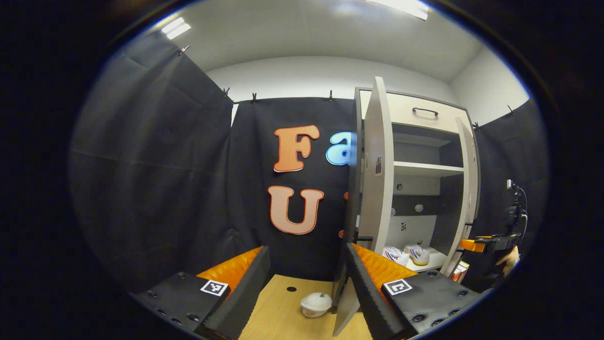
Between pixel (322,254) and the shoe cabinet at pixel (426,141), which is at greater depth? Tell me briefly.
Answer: Pixel (322,254).
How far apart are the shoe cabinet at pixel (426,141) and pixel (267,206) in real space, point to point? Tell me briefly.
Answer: Just about 988 millimetres.
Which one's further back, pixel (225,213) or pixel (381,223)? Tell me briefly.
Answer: The more distant is pixel (225,213).
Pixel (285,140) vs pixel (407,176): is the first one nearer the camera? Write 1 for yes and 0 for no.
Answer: 0
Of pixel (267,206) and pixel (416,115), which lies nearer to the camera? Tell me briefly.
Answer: pixel (416,115)
